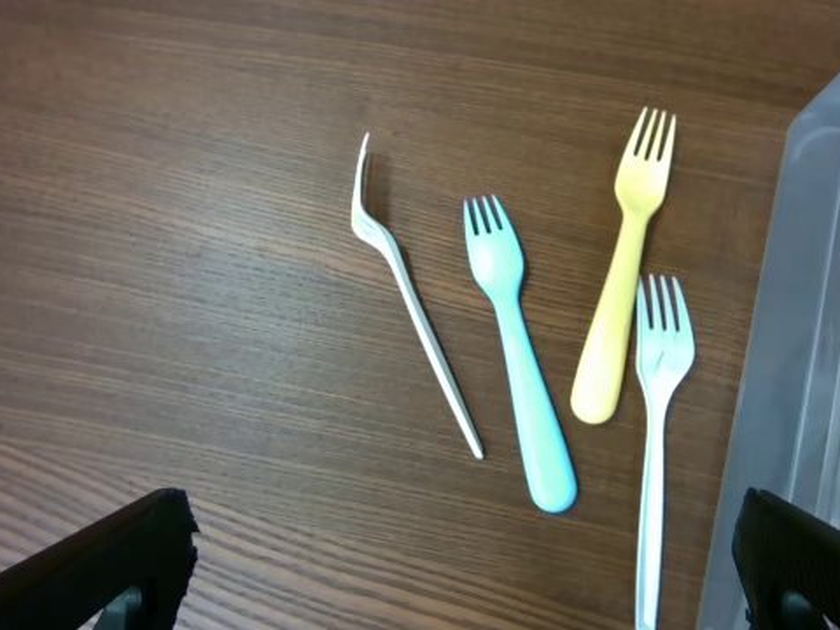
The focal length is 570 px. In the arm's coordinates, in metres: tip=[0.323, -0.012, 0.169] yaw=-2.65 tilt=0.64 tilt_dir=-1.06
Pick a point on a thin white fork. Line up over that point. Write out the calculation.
Thin white fork: at (665, 338)
Going straight down, the gripper lands at: (471, 456)
Gap right in the image ≈ 0.092 m
Gap up in the image ≈ 0.055 m
Image right, in the arm's axes = (cos(yaw), sin(yaw)) = (cos(-2.65), sin(-2.65)) = (-0.882, -0.472)
Image up, in the arm's axes = (-sin(yaw), cos(yaw)) = (0.472, -0.882)
Move = gap right × image right + gap up × image up = 0.092 × (-0.882, -0.472) + 0.055 × (0.472, -0.882) = (-0.055, -0.092) m
Goal = tip + move = (0.323, -0.012) + (-0.055, -0.092) = (0.268, -0.104) m
Length of the move = √((-0.055)² + (-0.092)²) = 0.107 m
Lined up before moving (within 0.02 m)? 0.107 ≥ 0.02, so no
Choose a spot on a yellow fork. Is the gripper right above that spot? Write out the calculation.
Yellow fork: at (646, 163)
Going straight down, the gripper lands at: (471, 456)
Gap right in the image ≈ 0.089 m
Gap up in the image ≈ 0.145 m
Image right, in the arm's axes = (cos(yaw), sin(yaw)) = (cos(-2.65), sin(-2.65)) = (-0.882, -0.472)
Image up, in the arm's axes = (-sin(yaw), cos(yaw)) = (0.472, -0.882)
Move = gap right × image right + gap up × image up = 0.089 × (-0.882, -0.472) + 0.145 × (0.472, -0.882) = (-0.010, -0.170) m
Goal = tip + move = (0.323, -0.012) + (-0.010, -0.170) = (0.313, -0.182) m
Length of the move = √((-0.010)² + (-0.170)²) = 0.170 m
Lined up (within 0.02 m)? 0.170 ≥ 0.02, so no
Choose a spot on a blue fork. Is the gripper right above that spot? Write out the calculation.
Blue fork: at (490, 237)
Going straight down, the gripper lands at: (471, 456)
Gap right in the image ≈ 0.010 m
Gap up in the image ≈ 0.105 m
Image right, in the arm's axes = (cos(yaw), sin(yaw)) = (cos(-2.65), sin(-2.65)) = (-0.882, -0.472)
Image up, in the arm's axes = (-sin(yaw), cos(yaw)) = (0.472, -0.882)
Move = gap right × image right + gap up × image up = 0.010 × (-0.882, -0.472) + 0.105 × (0.472, -0.882) = (0.041, -0.097) m
Goal = tip + move = (0.323, -0.012) + (0.041, -0.097) = (0.364, -0.109) m
Length of the move = √(0.041² + (-0.097)²) = 0.105 m
Lined up (within 0.02 m)? 0.105 ≥ 0.02, so no
